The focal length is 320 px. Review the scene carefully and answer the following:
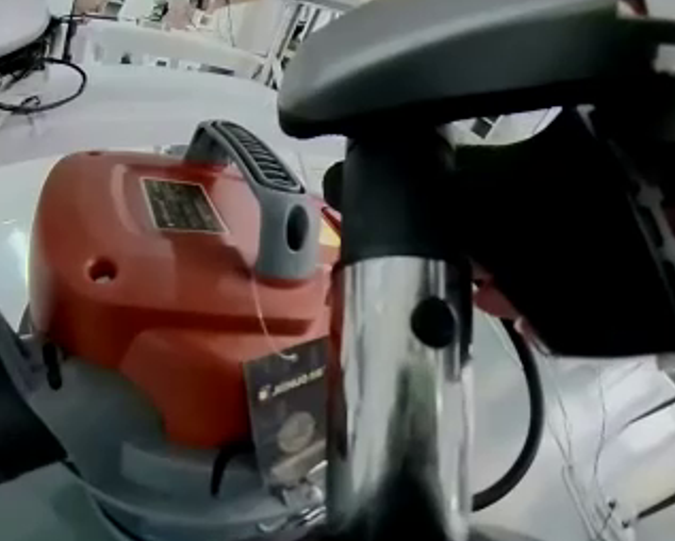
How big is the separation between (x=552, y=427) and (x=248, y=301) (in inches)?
46.72

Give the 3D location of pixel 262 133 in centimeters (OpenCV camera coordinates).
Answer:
(-16.4, -30.5, 72.2)

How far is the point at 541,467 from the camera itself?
69.3cm

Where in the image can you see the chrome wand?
(394, 422)

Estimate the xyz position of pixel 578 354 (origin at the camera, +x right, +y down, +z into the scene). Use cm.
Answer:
(7.0, 2.1, 7.5)

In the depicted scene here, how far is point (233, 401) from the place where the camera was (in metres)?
0.138

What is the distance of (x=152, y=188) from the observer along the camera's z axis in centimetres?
18.4

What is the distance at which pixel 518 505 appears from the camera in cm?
56.1

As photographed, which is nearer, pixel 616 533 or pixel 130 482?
pixel 130 482

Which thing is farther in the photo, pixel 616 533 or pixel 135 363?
pixel 616 533

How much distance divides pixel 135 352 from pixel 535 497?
945 mm

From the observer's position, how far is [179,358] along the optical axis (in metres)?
0.127

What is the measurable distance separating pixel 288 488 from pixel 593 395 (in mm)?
1728

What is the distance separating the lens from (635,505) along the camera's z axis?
2.204ft

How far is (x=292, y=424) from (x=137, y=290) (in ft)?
0.330

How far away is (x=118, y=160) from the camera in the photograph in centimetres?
19.2

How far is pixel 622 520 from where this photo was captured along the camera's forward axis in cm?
55.9

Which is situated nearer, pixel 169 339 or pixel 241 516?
pixel 169 339
